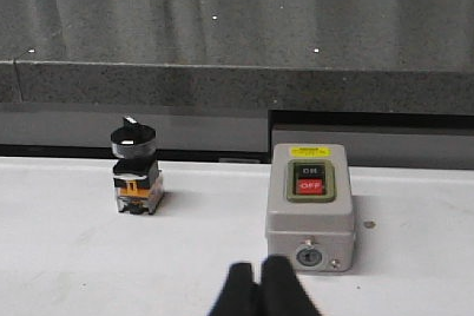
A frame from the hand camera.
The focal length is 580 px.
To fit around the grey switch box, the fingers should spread 55 mm.
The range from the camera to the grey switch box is 374 mm.
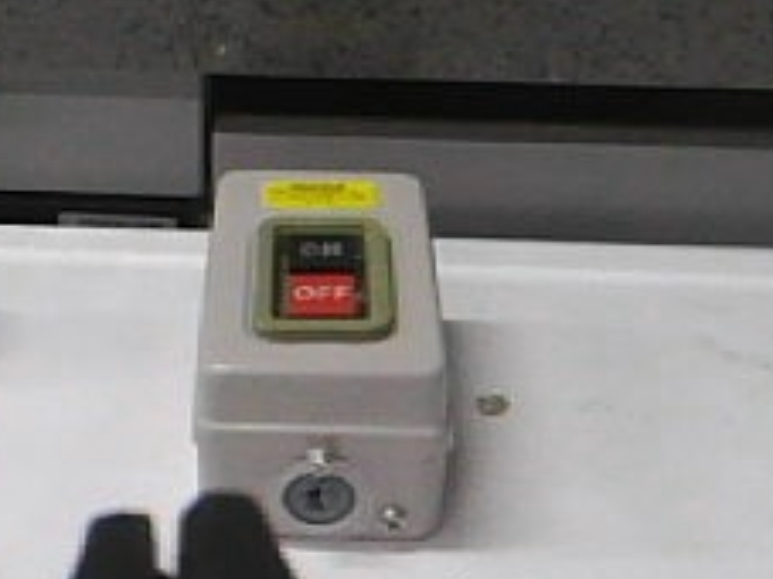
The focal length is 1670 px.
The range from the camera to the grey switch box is 375 mm.
